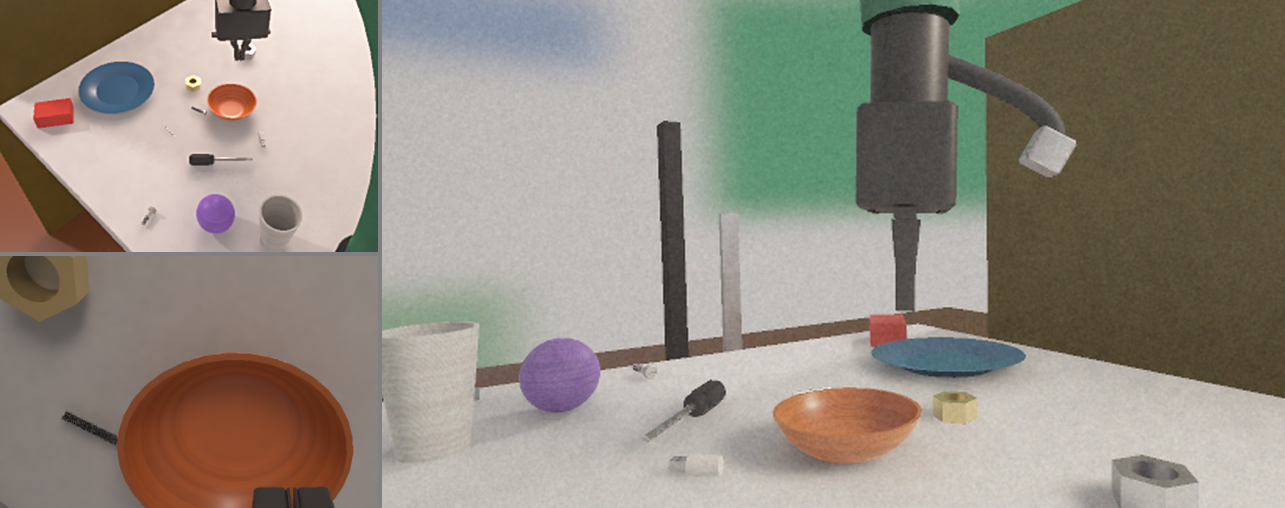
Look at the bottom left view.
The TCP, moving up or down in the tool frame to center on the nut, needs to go 3.6 centimetres up.
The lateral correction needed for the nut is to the left.
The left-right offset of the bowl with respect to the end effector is 2.2 centimetres left.
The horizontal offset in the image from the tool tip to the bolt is 9.1 centimetres left.
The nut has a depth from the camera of 18.8 centimetres.
